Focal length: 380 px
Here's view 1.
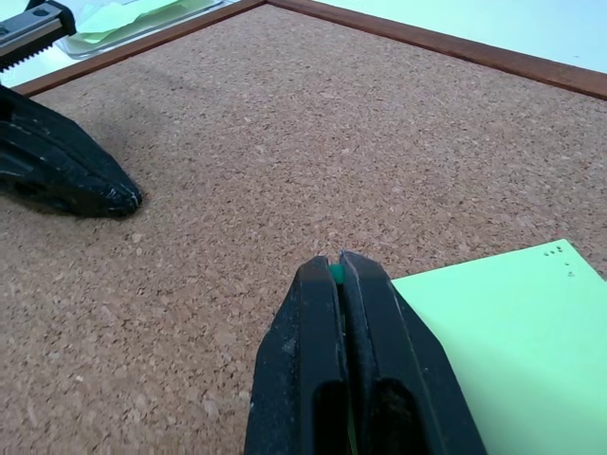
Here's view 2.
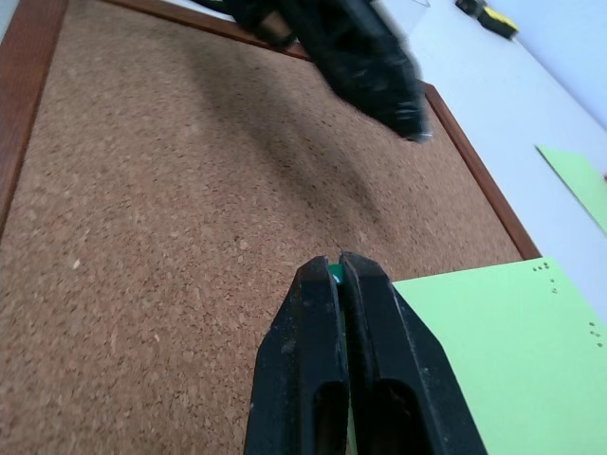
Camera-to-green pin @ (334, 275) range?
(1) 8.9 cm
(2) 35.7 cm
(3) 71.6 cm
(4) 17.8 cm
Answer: (1) 8.9 cm
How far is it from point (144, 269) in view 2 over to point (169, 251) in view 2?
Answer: 1.1 cm.
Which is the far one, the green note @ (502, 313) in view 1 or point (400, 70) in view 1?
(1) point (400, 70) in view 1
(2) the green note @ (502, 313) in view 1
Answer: (1) point (400, 70) in view 1
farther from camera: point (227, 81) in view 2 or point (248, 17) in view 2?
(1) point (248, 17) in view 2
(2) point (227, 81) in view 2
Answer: (2) point (227, 81) in view 2
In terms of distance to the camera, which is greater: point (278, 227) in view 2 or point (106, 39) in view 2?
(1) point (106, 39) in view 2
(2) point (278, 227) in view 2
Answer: (1) point (106, 39) in view 2
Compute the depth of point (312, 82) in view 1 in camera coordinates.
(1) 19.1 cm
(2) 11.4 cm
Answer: (1) 19.1 cm
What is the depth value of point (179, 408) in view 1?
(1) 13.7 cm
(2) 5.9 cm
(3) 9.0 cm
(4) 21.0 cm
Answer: (3) 9.0 cm
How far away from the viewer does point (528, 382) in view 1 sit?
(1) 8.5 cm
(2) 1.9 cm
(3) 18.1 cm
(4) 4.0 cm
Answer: (1) 8.5 cm
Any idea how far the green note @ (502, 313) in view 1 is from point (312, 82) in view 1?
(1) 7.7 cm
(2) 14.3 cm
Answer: (2) 14.3 cm
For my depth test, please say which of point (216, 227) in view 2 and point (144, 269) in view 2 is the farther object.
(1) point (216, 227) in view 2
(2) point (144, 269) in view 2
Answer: (1) point (216, 227) in view 2
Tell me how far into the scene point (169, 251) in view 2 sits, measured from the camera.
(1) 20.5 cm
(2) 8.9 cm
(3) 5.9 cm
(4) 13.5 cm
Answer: (4) 13.5 cm
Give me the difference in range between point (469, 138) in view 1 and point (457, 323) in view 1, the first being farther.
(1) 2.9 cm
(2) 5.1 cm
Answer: (2) 5.1 cm
